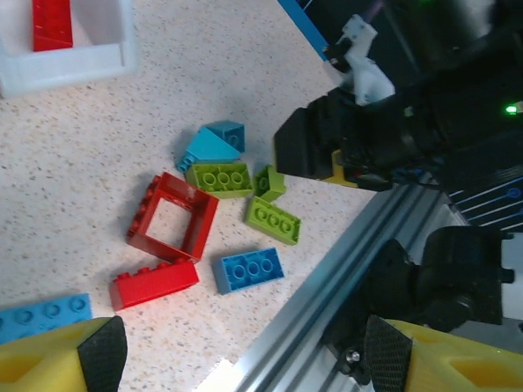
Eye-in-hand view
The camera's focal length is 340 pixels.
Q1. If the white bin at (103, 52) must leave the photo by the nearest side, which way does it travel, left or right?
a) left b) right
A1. a

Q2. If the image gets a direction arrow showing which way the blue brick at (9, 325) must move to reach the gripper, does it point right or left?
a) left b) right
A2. b

